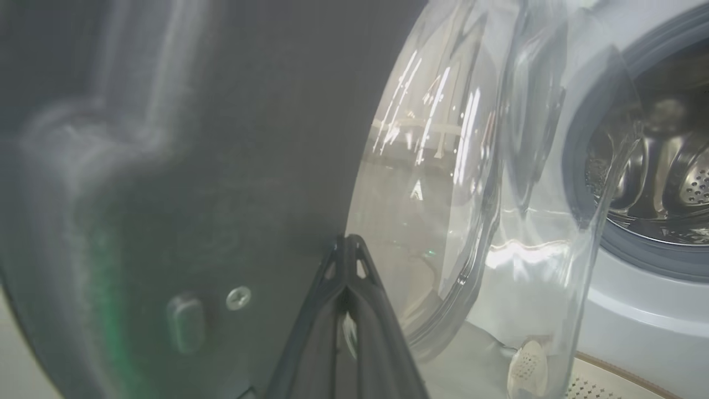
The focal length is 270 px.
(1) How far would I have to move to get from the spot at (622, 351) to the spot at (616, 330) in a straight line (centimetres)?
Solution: distance from the spot at (622, 351) to the spot at (616, 330) is roughly 3.9 cm
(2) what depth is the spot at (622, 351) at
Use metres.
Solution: The distance from the camera to the spot at (622, 351) is 0.389 m.
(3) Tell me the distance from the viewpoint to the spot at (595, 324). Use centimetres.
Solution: The camera is separated from the spot at (595, 324) by 40.2 cm.
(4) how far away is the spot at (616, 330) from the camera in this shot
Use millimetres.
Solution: The range from the camera to the spot at (616, 330) is 386 mm.
